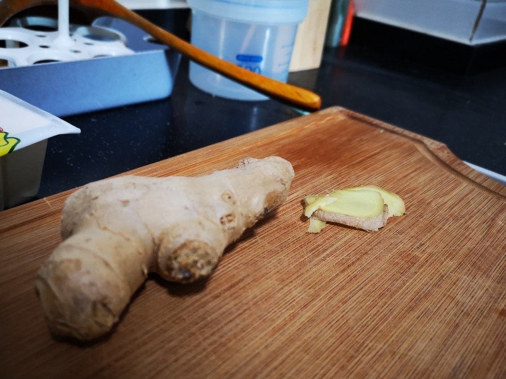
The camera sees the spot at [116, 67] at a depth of 0.402 m.
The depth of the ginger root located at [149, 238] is 0.269 m.
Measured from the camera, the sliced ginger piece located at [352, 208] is 0.330 m away.
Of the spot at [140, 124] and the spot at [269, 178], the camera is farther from the spot at [140, 124].
